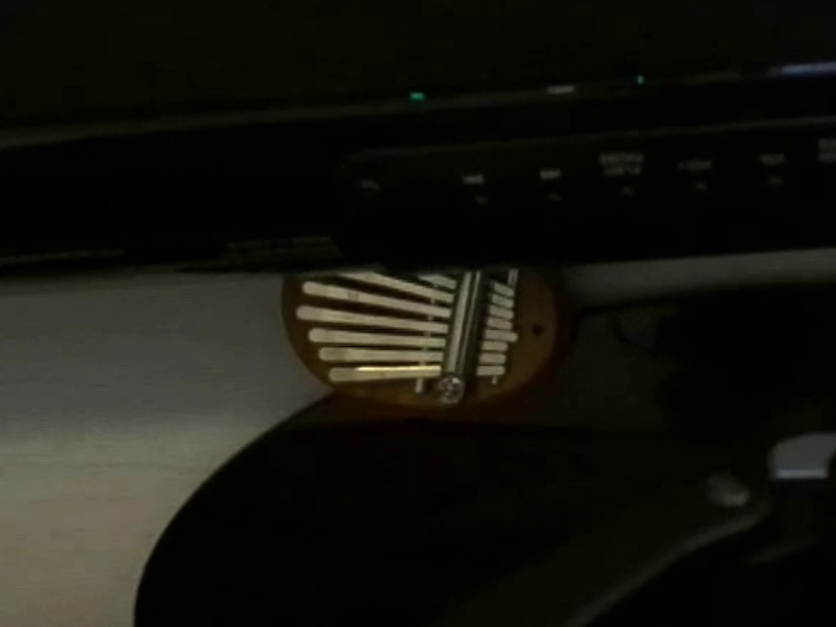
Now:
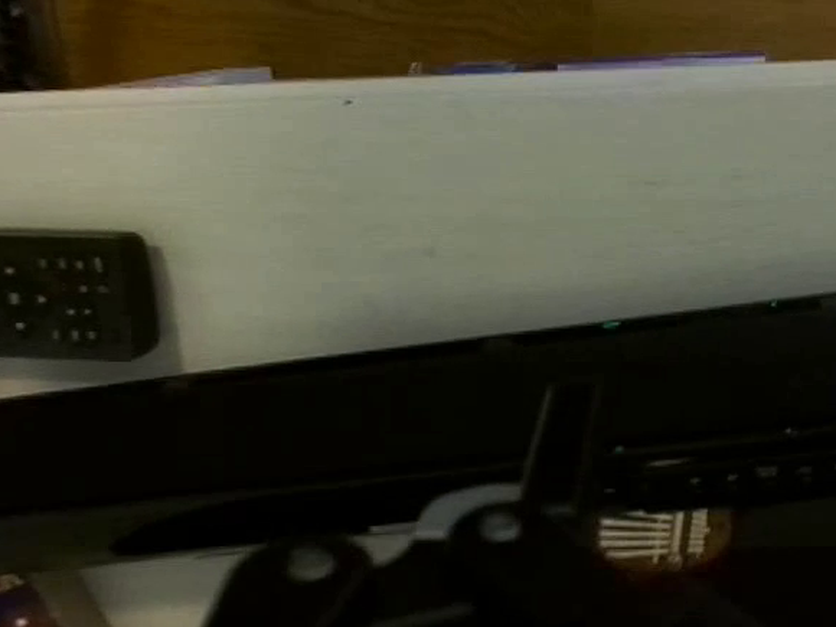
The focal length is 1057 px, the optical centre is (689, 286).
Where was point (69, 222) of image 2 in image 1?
out of view
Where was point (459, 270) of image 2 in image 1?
out of view
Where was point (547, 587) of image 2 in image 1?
on the gripper
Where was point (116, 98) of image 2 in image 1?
out of view
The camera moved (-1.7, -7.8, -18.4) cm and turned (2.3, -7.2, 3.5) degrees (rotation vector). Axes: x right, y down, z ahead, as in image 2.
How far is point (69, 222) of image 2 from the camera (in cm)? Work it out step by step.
In image 1: out of view, so can't triangulate
Estimated depth ≈ 46.5 cm
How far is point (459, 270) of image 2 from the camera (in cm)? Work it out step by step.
In image 1: out of view, so can't triangulate
Estimated depth ≈ 45.1 cm
